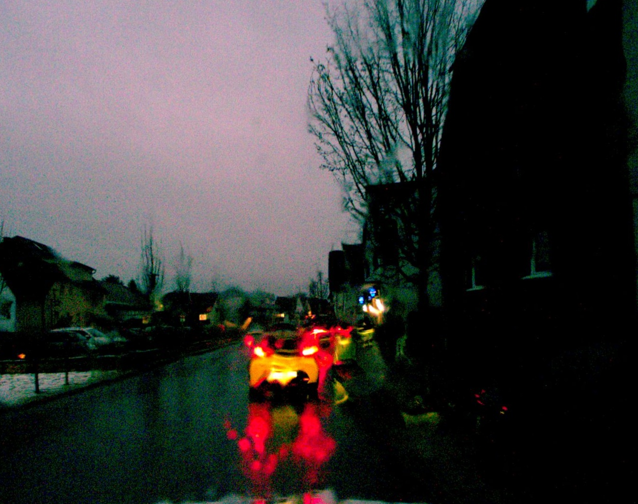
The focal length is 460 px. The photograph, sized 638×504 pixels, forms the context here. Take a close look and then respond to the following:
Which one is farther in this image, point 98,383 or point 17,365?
point 17,365

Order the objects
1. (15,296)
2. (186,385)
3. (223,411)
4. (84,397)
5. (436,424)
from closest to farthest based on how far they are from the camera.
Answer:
(436,424) < (223,411) < (84,397) < (186,385) < (15,296)

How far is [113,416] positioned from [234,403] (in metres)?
2.32

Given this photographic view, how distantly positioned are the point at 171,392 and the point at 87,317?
4336 centimetres

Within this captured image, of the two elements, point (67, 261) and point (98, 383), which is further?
point (67, 261)

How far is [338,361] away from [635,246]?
9.05 m

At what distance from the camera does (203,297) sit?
228ft

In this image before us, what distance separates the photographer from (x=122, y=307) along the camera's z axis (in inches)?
2769

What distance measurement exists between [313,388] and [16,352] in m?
12.9

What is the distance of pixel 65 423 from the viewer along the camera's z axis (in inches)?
273

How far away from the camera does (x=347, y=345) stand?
15.2 metres

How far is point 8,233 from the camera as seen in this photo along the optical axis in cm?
1713

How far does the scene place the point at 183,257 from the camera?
96.5ft

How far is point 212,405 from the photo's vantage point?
863 cm

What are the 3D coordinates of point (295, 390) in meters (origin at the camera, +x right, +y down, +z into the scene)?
(-0.58, 3.10, 10.17)

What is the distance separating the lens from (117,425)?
6.77 meters

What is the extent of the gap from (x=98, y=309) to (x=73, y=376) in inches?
1741

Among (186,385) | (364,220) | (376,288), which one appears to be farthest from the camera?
(376,288)

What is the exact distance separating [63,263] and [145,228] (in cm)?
3248

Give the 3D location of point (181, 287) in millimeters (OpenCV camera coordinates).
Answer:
(-8963, 2254, 28978)

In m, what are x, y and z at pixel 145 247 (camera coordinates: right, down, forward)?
(-8.90, -0.20, 23.10)

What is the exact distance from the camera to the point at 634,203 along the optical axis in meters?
8.43

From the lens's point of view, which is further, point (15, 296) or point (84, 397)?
point (15, 296)
